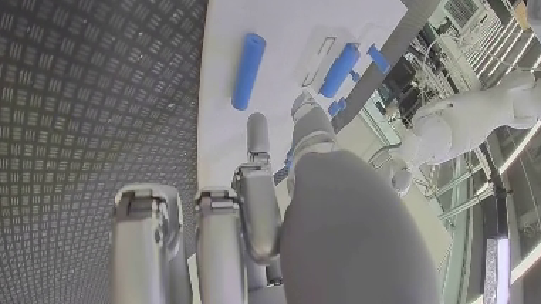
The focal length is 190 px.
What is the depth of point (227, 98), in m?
0.15
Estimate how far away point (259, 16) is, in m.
0.12
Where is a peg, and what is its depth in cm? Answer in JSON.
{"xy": [247, 68], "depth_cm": 12.5}
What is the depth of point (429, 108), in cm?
36.7
